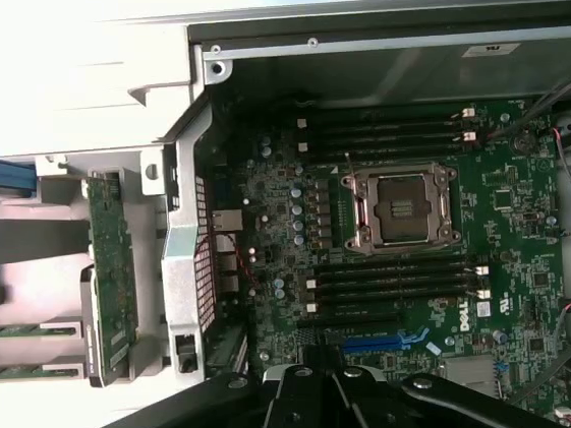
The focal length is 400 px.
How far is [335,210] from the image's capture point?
13.97 inches

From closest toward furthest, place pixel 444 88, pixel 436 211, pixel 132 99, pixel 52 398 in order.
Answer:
pixel 132 99, pixel 444 88, pixel 436 211, pixel 52 398

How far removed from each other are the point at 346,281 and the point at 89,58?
25.4 cm

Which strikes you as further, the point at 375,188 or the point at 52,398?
the point at 52,398

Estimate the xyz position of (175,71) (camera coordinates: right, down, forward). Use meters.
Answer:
(-0.056, -0.073, 0.206)

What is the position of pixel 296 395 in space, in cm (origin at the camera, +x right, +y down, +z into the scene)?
(0.3, 4.2, 9.2)

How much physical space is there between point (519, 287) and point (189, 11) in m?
0.342

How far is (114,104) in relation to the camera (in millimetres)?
228

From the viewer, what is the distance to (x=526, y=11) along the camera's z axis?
21.1 centimetres

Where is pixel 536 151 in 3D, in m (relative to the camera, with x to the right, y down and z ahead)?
(0.226, -0.056, 0.352)

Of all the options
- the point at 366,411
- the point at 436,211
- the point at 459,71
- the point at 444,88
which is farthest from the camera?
the point at 436,211

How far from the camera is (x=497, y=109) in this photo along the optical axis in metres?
0.354

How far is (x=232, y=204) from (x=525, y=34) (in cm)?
24.3

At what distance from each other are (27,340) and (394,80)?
0.388m

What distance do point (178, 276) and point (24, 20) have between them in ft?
0.507

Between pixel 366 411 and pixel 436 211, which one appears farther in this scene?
pixel 436 211

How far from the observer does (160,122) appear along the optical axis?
0.211m

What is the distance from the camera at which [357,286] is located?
1.154 ft

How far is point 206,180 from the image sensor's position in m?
0.320

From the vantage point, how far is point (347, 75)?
28.6 cm

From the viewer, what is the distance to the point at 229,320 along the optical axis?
33.9 centimetres

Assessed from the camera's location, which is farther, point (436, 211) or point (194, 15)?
point (436, 211)

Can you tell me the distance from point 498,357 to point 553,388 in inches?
2.30
